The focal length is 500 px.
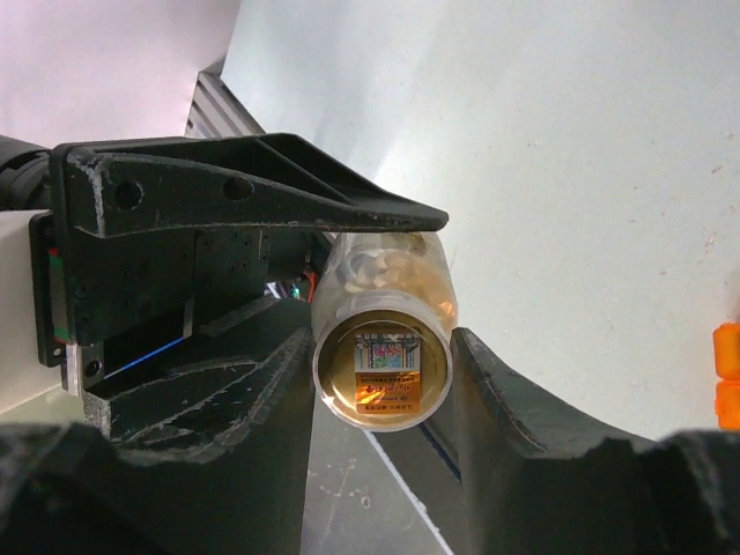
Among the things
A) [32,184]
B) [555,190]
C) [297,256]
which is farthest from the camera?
[297,256]

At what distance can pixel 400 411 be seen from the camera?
5.60 inches

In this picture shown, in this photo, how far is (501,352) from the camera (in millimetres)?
373

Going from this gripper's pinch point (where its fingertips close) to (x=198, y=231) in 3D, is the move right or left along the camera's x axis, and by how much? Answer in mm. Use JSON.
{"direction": "left", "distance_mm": 67}

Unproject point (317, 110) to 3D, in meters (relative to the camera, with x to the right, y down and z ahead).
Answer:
(-0.052, -0.167, 0.501)

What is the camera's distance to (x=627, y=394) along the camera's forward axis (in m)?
0.308

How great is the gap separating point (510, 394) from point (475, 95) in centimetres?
31.9

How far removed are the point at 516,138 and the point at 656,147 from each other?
9.3cm

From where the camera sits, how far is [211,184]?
0.494 ft

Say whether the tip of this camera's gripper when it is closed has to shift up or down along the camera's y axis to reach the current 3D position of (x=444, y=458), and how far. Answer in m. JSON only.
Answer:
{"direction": "down", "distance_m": 0.136}

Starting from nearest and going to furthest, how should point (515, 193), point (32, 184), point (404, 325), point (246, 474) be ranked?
1. point (246, 474)
2. point (404, 325)
3. point (32, 184)
4. point (515, 193)

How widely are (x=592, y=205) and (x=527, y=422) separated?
0.887 feet

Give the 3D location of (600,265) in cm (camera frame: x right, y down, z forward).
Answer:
(14.7, -0.8, 31.1)

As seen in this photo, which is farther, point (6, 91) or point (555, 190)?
point (6, 91)

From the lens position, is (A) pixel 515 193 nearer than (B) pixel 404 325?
No

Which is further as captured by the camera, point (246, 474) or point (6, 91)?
point (6, 91)

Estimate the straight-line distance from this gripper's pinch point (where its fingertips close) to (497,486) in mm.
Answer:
68

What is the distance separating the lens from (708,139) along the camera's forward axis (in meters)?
0.261

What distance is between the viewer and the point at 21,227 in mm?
139

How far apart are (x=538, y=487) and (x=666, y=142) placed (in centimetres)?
27.9

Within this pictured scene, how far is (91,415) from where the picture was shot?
0.160 meters

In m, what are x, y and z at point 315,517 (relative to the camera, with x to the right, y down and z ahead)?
(-0.063, 0.276, 0.571)

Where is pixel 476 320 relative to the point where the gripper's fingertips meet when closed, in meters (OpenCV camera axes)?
(0.079, 0.016, 0.237)

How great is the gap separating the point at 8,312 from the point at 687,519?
164 mm

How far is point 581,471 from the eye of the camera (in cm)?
5.0

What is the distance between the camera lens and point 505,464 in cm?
8.0

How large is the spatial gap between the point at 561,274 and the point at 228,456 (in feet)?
1.001
